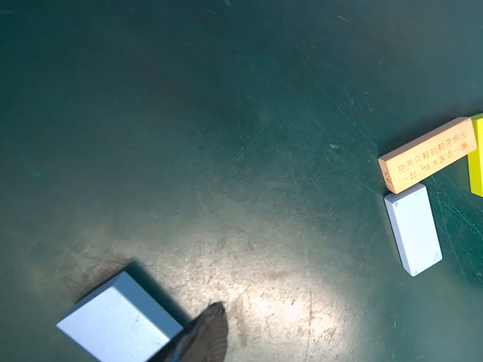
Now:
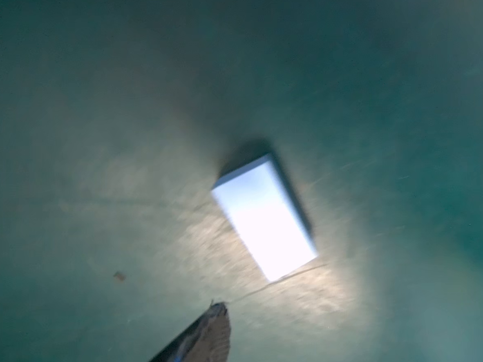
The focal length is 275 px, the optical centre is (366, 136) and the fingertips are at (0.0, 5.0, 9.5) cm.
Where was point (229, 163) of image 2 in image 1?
[87, 287]
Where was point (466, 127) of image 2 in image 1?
[345, 193]
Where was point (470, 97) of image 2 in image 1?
[342, 165]
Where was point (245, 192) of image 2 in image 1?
[99, 316]
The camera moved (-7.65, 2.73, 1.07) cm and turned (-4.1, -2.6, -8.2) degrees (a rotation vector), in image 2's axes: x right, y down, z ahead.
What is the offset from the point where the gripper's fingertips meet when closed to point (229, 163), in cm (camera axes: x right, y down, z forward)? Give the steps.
In image 1: (87, 287)
Lens distortion: small
With the camera's turn undone = (87, 287) rotated by (4.1, 2.6, 8.2) degrees = (103, 220)
Disparity in x = 103 - 229 = -126 px
Pixels from centre = 103 - 366 = -263 px
Depth = (focal length · move right - pixels from centre · move ahead) / disparity = (275 · (-7.65) - (-263) · 1.07) / (-126) = (-2103.75 - (-281.41)) / (-126) = -1822.34 / (-126) = 14.5 cm
Right of the camera = (x - centre x) · depth / focal length = (229 - 366) · 14.5 / 275 = -7.2 cm
Down from the camera = (y - centre y) · depth / focal length = (163 - 136) · 14.5 / 275 = 1.4 cm
Offset = (right, down, depth) - fingertips = (-7.2, 1.4, 14.5) - (0.0, 5.0, 9.5) = (-7.2, -3.6, 5.0) cm
Between the fingers? no
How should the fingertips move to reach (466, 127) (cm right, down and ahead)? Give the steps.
In image 1: (345, 193)
Lens distortion: small
With the camera's turn undone = (345, 193) rotated by (4.1, 2.6, 8.2) degrees = (351, 170)
Disparity in x = 351 - 466 = -115 px
Pixels from centre = 351 - 366 = -15 px
Depth = (focal length · move right - pixels from centre · move ahead) / disparity = (275 · (-7.65) - (-15) · 1.07) / (-115) = (-2103.75 - (-16.05)) / (-115) = -2087.7 / (-115) = 18.2 cm
Right of the camera = (x - centre x) · depth / focal length = (466 - 366) · 18.2 / 275 = 6.6 cm
Down from the camera = (y - centre y) · depth / focal length = (127 - 136) · 18.2 / 275 = -0.6 cm
Offset = (right, down, depth) - fingertips = (6.6, -0.6, 18.2) - (0.0, 5.0, 9.5) = (6.6, -5.6, 8.7) cm
Between the fingers? no
